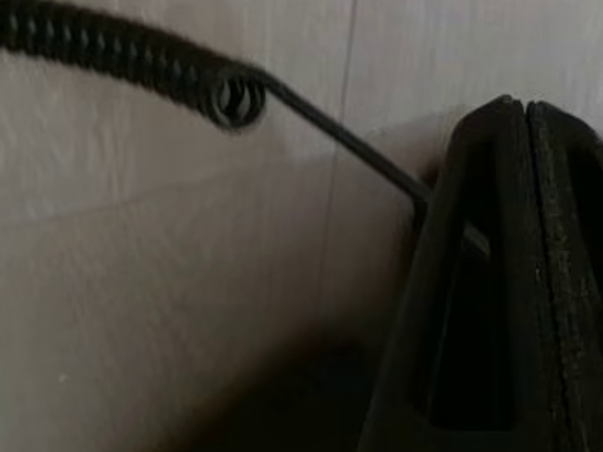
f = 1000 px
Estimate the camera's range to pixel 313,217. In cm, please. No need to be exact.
Looks like 49 centimetres.

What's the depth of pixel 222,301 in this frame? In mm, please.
I'd estimate 499 millimetres.

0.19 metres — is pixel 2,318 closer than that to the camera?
No

